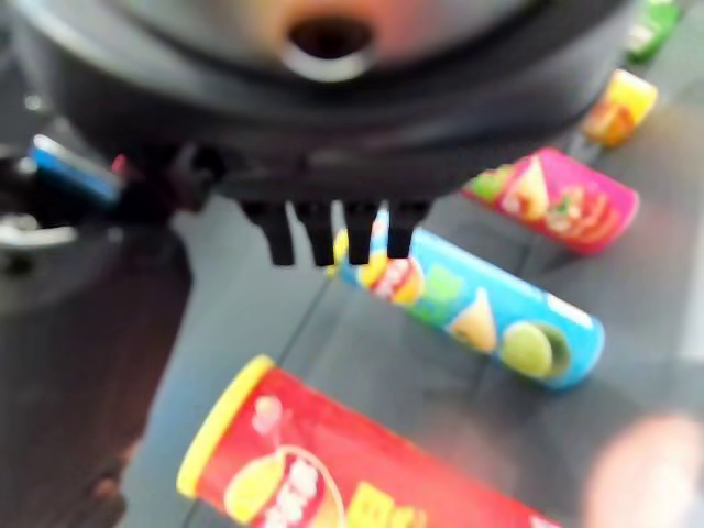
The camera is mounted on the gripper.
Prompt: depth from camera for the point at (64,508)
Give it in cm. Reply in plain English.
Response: Along the camera's viewing axis, the point at (64,508) is 6.9cm out.

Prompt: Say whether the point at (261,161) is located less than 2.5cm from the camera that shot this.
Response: no

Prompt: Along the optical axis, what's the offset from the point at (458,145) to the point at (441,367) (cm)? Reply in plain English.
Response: The offset in depth of the point at (441,367) relative to the point at (458,145) is 29.2cm.

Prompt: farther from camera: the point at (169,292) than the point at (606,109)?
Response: no

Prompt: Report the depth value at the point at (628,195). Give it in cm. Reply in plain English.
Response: The camera is separated from the point at (628,195) by 23.1cm.

